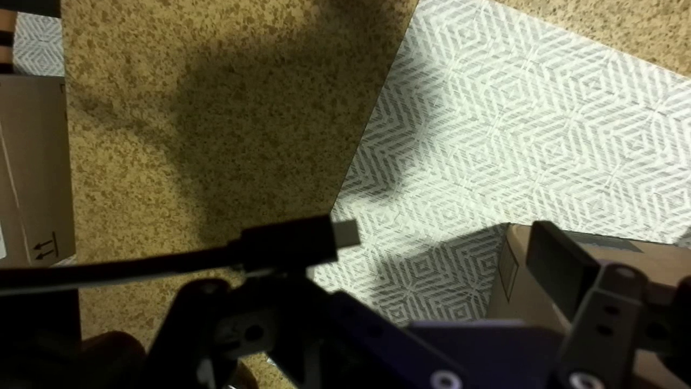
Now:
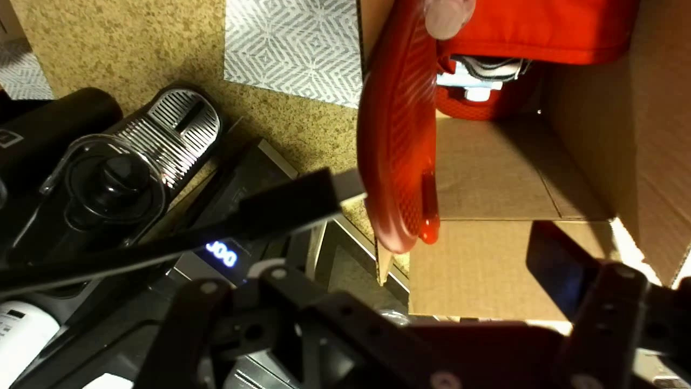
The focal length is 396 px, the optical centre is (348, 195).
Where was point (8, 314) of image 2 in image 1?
out of view
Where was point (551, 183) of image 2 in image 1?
out of view
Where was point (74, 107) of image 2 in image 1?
[100, 367]
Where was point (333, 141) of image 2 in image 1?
out of view
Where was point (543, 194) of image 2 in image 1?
out of view
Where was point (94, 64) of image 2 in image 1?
[136, 313]
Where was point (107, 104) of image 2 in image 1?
[134, 355]
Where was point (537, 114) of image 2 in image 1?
out of view
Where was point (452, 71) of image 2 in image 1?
out of view
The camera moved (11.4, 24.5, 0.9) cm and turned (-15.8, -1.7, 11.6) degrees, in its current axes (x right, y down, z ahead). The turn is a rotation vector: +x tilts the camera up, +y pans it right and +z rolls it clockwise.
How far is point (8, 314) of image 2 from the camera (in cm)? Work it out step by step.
In image 1: out of view, so can't triangulate
Depth ≈ 83.6 cm
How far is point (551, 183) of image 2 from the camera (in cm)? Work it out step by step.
In image 1: out of view, so can't triangulate
Depth ≈ 37.3 cm
